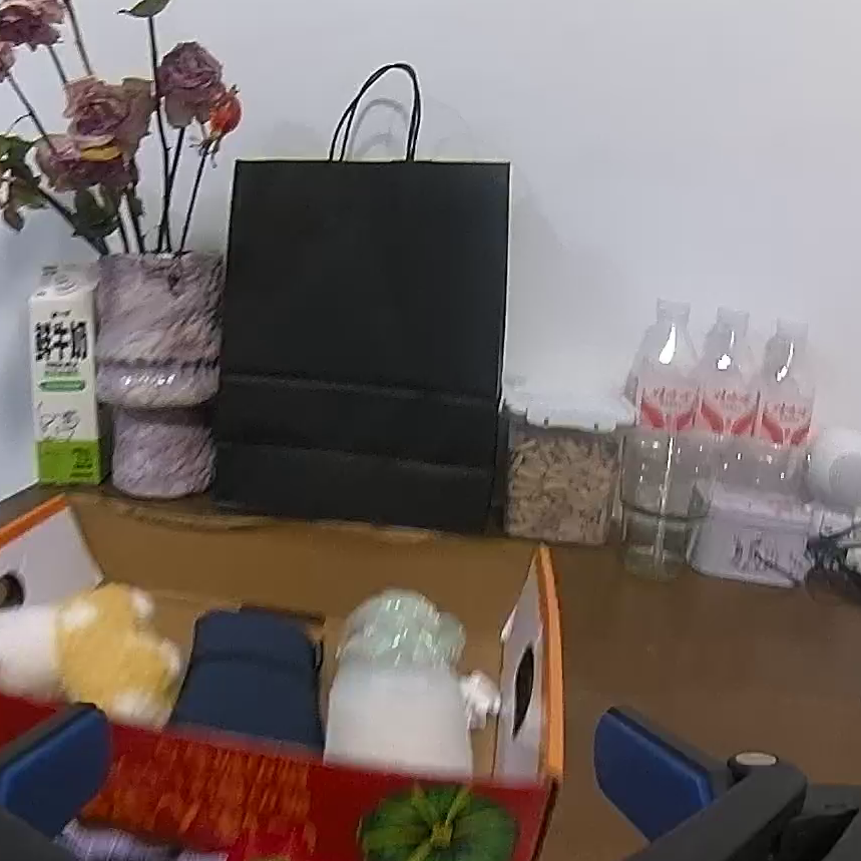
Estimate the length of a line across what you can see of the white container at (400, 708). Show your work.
Actual size ≈ 6.5 cm
Edge pixels: (334, 675), (468, 687)
Size in the image = sqrt((468 - 334)^2 + (687 - 675)^2) = 135 px
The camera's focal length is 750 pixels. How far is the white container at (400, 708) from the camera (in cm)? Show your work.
Depth = focal length * actual size / size in the image = 750 * 6.5 / 135 = 36.1 cm
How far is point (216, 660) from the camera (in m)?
0.372
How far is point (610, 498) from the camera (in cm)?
62.5
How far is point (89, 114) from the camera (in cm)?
50.1
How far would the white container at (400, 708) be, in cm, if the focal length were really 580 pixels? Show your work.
Depth = focal length * actual size / size in the image = 580 * 6.5 / 135 = 27.9 cm
